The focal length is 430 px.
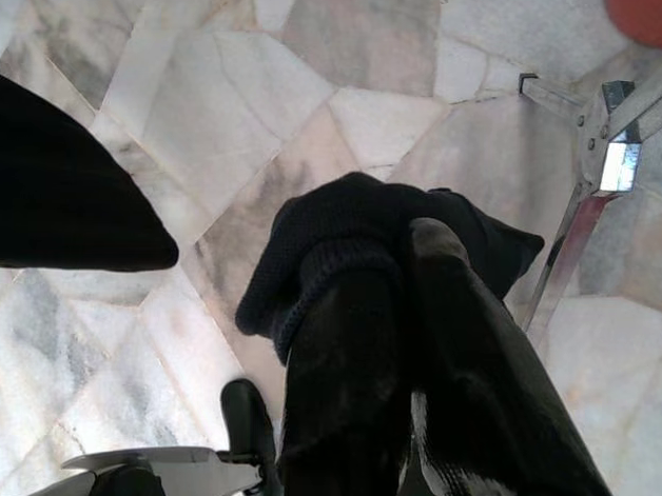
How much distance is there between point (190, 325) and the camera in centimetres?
71.9

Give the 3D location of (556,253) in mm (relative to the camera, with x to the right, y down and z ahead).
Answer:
(232, 6, 440)

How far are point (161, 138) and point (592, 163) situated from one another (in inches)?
27.18

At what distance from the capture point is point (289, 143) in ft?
2.34

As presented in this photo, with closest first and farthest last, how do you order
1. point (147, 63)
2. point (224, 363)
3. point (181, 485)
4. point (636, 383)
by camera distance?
point (181, 485) → point (636, 383) → point (224, 363) → point (147, 63)

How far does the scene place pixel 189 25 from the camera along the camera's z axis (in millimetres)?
789

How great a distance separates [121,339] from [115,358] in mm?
34

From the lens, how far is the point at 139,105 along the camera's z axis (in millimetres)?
798

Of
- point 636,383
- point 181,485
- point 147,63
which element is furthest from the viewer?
point 147,63

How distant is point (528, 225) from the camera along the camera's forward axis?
61.4cm

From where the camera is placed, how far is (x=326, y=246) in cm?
7.8

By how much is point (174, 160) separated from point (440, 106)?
464mm

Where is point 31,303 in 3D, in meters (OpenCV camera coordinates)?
(-0.564, 0.105, 0.810)

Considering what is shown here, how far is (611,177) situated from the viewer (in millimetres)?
308

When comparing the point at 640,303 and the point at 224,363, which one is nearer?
the point at 640,303

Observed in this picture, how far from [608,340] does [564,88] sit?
1.189 feet

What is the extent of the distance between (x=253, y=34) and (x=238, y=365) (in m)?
0.57

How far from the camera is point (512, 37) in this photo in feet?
2.11

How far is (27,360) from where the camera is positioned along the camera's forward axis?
31.41 inches

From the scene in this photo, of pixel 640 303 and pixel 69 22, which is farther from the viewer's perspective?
pixel 69 22

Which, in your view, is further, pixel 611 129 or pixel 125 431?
pixel 125 431

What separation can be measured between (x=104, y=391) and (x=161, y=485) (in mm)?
440

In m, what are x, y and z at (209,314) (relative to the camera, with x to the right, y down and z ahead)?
(-0.201, 0.110, 0.712)
